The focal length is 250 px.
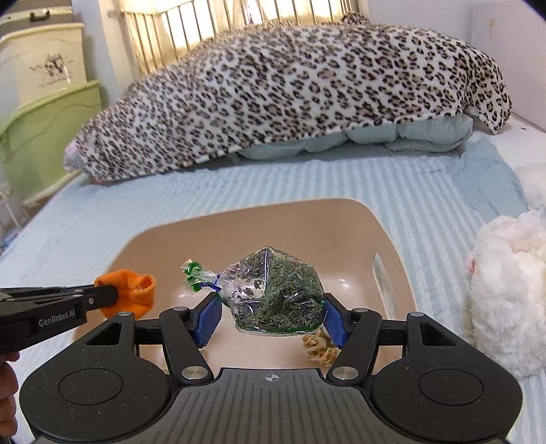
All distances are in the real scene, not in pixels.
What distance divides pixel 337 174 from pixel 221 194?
26.3cm

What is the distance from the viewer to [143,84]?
2.192 ft

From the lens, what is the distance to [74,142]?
0.731 m

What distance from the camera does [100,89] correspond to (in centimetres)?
109.9

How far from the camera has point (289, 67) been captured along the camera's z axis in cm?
49.5

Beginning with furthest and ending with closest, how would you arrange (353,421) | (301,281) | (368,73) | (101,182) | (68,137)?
(68,137) > (101,182) > (368,73) > (301,281) > (353,421)

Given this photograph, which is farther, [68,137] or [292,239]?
[68,137]

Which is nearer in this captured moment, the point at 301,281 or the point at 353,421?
the point at 353,421

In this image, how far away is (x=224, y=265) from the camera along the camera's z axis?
1.083 feet

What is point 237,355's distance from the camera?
265mm

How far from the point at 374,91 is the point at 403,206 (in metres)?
0.291

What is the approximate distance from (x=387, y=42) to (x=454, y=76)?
0.181m

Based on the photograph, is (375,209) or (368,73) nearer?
(375,209)

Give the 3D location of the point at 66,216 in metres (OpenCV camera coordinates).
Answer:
(-0.694, -0.080, 0.656)

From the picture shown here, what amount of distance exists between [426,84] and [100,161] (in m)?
0.999

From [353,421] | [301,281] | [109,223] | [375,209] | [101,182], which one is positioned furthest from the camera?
[101,182]

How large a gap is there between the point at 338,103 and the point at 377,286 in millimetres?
461

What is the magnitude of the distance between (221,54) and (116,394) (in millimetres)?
741

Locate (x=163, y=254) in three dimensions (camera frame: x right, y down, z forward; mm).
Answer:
(-144, 19, 319)

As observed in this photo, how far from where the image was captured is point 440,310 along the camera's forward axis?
24.4 cm

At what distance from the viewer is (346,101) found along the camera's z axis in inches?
20.05

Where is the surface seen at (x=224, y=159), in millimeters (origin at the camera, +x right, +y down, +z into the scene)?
(-138, -233, 707)

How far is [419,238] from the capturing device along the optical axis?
34.6 cm
